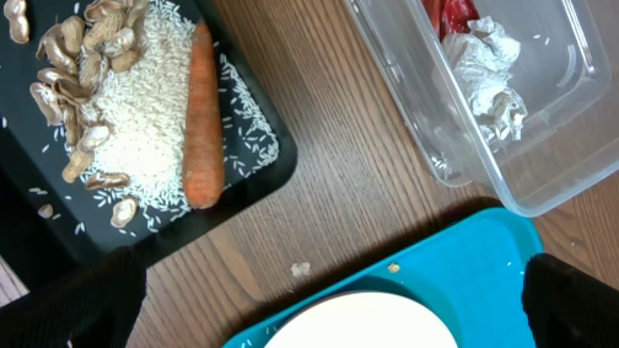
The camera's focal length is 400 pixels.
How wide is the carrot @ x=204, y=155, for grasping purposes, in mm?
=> Around 21 mm across.
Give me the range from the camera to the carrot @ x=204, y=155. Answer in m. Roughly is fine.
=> That's 0.26 m.
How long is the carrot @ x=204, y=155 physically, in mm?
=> It's about 124 mm long.
